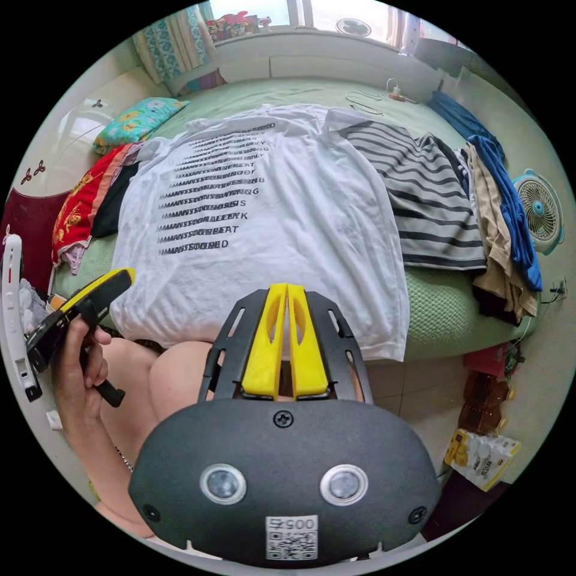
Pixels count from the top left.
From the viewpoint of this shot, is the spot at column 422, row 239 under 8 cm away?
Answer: no
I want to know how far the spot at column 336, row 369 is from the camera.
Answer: 6.4 cm
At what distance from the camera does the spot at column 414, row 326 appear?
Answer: 18.9 cm
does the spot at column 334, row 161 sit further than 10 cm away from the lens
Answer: yes
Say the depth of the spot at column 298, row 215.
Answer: 23.1 cm
